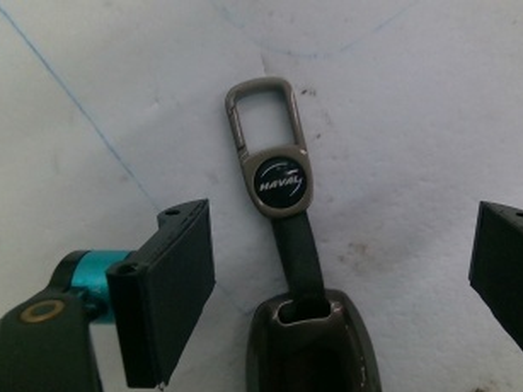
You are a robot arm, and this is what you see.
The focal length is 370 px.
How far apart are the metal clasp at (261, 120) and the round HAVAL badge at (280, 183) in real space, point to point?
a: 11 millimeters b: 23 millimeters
b
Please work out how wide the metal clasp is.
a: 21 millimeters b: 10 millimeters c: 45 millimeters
a
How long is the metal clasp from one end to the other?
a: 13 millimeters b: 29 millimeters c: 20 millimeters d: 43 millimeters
d
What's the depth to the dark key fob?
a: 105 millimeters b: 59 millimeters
a
